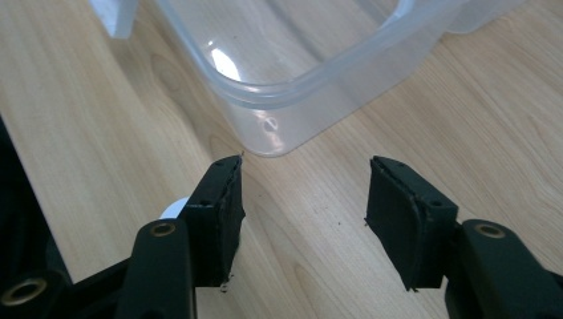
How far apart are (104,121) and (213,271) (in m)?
0.212

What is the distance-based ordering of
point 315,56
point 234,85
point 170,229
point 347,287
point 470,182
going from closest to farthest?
point 170,229 → point 234,85 → point 347,287 → point 470,182 → point 315,56

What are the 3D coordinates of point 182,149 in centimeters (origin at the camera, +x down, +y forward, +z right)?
(-0.8, 22.7, -7.7)

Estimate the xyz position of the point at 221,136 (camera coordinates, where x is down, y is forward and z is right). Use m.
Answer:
(-0.018, 0.230, -0.048)

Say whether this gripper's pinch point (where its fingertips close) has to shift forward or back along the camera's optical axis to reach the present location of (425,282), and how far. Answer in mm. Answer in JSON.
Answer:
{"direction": "back", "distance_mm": 37}

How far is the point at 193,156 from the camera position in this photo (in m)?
0.225

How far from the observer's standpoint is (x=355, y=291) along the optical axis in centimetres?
19.4

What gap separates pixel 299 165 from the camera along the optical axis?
22.3cm

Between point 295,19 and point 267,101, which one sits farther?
point 295,19

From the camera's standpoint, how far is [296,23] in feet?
0.872

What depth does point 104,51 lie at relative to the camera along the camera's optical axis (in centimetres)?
25.6

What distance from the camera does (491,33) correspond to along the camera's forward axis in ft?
0.865

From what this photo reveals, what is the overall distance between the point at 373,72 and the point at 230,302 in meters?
0.180

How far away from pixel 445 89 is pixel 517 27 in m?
0.104

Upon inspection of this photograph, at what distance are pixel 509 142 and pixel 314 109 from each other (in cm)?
16.8

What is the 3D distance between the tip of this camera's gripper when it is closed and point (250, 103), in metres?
0.045

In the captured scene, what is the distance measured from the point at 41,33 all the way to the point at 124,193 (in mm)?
179

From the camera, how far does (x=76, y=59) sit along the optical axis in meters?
0.254

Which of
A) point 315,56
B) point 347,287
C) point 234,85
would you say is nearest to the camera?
point 234,85

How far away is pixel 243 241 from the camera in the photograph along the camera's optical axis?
205 mm

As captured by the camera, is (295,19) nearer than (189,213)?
No

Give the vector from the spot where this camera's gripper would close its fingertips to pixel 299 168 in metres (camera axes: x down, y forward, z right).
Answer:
(0.000, 0.110, 0.005)

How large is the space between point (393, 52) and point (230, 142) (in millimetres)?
133

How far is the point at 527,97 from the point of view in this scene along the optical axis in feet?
0.794

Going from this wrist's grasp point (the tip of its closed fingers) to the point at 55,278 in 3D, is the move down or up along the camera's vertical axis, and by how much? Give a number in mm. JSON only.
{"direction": "down", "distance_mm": 17}

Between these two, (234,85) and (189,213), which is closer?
(189,213)

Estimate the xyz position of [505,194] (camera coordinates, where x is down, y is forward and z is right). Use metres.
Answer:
(0.027, 0.215, 0.169)
